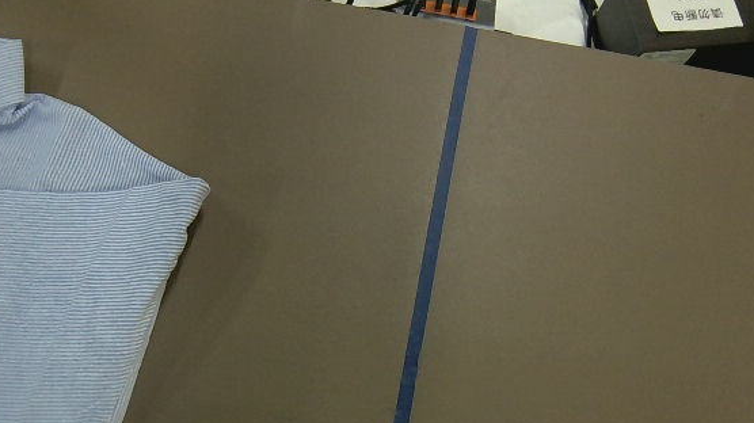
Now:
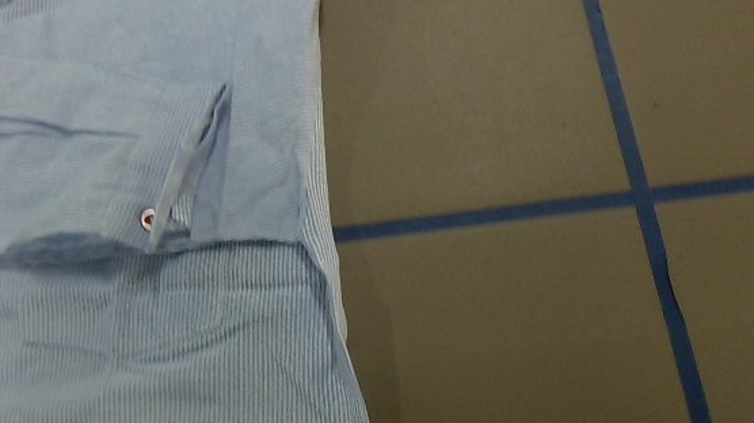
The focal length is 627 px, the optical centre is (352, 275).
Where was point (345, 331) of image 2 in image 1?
out of view
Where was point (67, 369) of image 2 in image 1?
out of view
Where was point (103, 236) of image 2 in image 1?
out of view
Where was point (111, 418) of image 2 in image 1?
out of view
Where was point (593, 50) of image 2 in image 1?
[394, 405]
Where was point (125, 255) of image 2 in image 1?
out of view
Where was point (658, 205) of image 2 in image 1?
out of view
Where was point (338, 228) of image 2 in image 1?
out of view
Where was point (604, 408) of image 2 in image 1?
out of view
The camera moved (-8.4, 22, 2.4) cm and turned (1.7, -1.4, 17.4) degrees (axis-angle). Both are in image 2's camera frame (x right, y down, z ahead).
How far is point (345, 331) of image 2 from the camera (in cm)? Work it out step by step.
Same point in image 1: out of view, so can't triangulate
Estimated depth ≈ 33.2 cm
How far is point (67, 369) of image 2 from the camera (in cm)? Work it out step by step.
Same point in image 1: out of view, so can't triangulate
Estimated depth ≈ 34.2 cm
